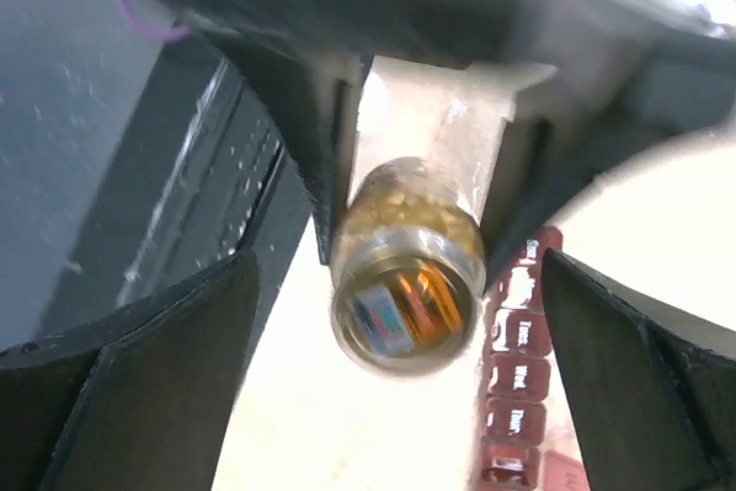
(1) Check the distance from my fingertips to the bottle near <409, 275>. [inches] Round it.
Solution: around 1 inch
